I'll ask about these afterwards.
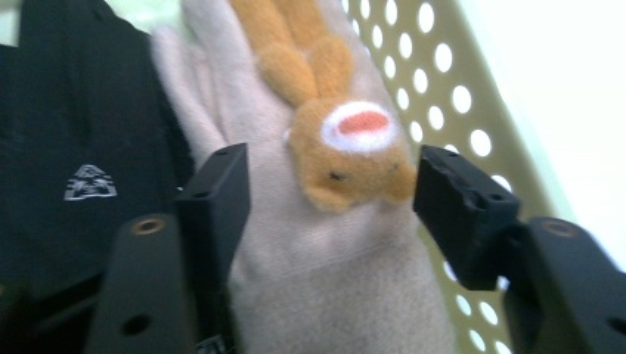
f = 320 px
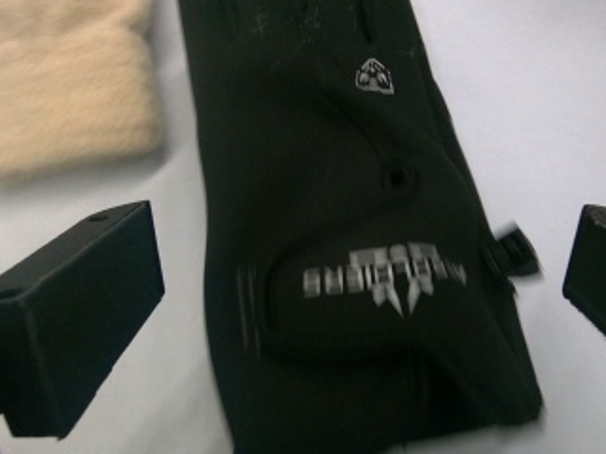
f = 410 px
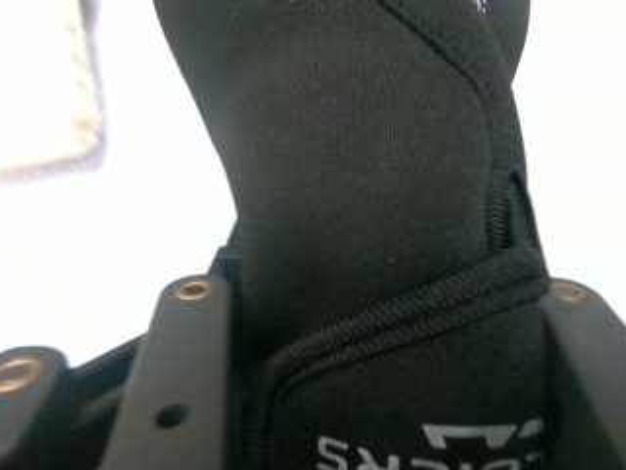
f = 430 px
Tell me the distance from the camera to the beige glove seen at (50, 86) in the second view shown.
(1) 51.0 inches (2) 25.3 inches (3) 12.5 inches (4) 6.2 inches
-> (4)
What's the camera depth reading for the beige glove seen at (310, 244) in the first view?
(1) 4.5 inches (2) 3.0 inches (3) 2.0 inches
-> (1)
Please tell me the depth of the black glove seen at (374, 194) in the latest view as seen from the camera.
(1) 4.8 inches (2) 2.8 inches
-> (2)
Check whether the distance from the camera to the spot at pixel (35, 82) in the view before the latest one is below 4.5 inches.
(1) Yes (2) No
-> (2)
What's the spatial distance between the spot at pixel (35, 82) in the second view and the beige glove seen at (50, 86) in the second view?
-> 0.2 inches
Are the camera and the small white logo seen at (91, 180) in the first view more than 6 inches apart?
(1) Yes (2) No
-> (2)
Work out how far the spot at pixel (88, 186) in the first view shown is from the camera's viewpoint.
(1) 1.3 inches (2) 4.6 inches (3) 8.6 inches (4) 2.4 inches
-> (2)
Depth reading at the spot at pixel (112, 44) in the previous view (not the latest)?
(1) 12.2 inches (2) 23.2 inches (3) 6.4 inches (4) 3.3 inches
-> (3)
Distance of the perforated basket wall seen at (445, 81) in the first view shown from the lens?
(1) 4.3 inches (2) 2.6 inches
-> (1)
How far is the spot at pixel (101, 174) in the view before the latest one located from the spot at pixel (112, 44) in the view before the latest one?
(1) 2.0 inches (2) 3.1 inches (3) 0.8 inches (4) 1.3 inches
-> (1)
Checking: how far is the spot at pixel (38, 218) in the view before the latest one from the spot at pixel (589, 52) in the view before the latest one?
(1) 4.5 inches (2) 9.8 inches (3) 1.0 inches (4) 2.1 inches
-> (2)
